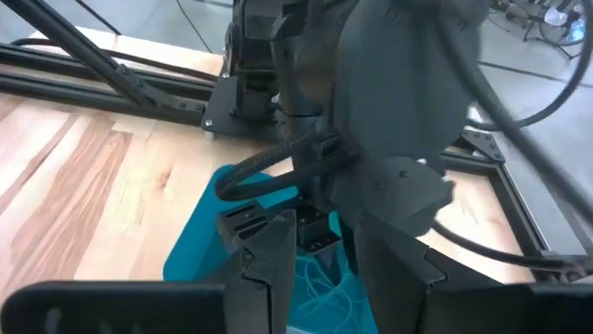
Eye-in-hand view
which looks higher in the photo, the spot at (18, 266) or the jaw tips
the jaw tips
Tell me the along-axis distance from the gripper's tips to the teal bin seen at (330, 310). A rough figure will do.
0.12 metres
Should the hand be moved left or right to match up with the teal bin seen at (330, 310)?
right
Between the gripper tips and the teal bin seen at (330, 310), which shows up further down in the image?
the teal bin seen at (330, 310)
